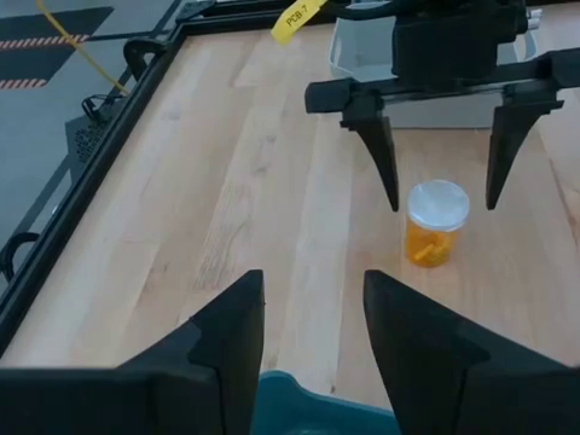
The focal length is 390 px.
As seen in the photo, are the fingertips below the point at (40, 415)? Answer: No
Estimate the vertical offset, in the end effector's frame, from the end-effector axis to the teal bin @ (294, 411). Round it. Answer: Down: 14 cm
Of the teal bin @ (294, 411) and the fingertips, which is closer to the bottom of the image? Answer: The teal bin @ (294, 411)
